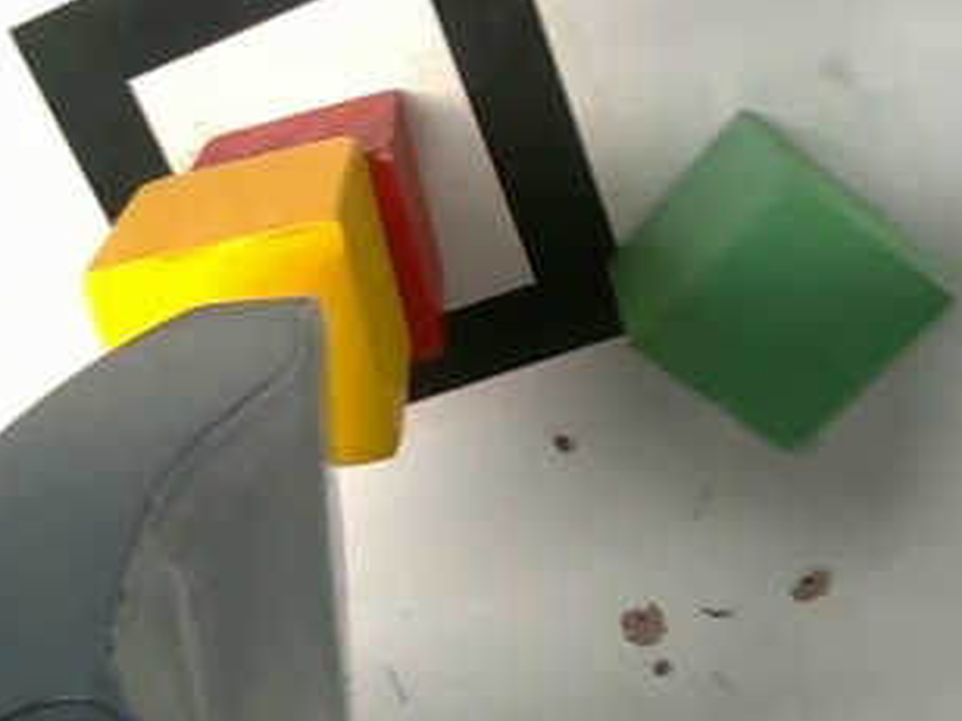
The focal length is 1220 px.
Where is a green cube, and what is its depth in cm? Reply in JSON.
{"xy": [773, 294], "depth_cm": 21.1}
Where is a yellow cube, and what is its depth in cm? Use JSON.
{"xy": [288, 220], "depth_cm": 17.5}
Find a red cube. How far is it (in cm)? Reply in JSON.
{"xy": [391, 148], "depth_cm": 20.9}
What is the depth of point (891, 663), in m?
0.297
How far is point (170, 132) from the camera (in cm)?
25.0
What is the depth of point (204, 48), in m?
0.241
